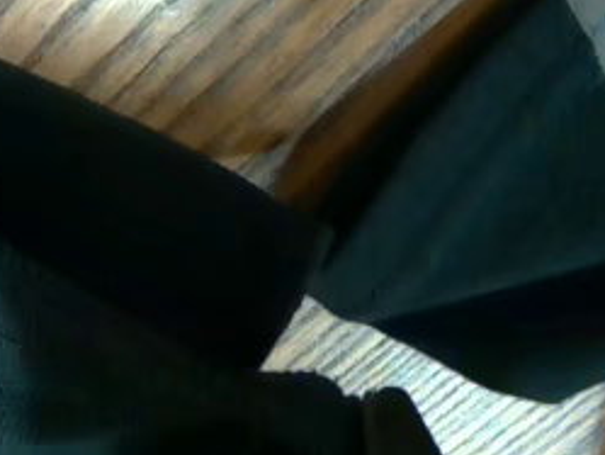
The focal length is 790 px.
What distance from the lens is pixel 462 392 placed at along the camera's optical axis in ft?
0.54

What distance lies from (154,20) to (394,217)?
5.3 centimetres

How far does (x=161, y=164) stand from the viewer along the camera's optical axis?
0.14m

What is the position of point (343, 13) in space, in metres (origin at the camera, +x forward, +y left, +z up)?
(0.131, -0.007, 0.036)

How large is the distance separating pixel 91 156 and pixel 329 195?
43 mm

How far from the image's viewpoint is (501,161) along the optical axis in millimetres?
130

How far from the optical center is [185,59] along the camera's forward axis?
0.14 meters

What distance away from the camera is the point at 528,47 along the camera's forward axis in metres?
0.12

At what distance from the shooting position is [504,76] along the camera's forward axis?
0.13 metres

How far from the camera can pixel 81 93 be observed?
139 millimetres

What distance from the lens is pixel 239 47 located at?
134 millimetres

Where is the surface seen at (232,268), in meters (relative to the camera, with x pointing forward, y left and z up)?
(0.144, 0.012, -0.007)

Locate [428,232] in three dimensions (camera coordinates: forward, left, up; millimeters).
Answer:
(134, -22, -1)

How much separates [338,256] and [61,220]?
0.05 meters

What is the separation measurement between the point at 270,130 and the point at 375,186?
2.1 cm

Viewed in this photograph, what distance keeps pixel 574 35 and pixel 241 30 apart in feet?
0.18

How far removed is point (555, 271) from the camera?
0.14m
